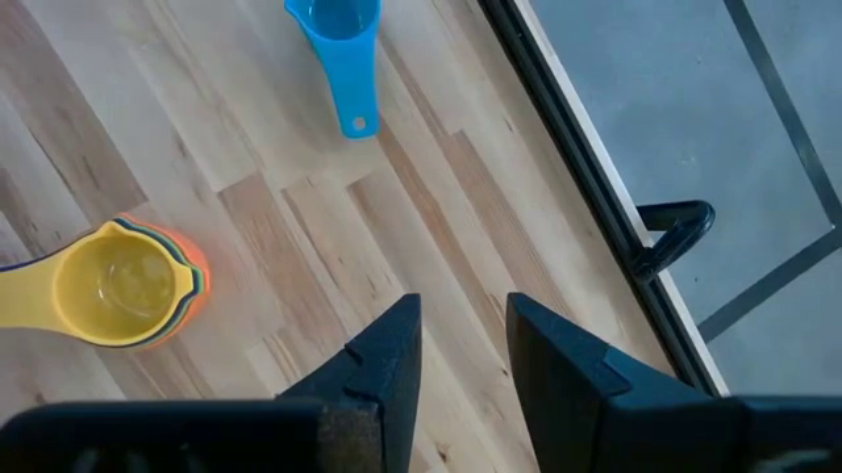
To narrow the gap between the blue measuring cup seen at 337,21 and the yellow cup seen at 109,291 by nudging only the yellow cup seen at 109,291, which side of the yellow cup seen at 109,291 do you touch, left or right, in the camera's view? Left.
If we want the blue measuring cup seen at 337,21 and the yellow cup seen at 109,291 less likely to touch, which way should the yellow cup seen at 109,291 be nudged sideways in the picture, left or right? Left.
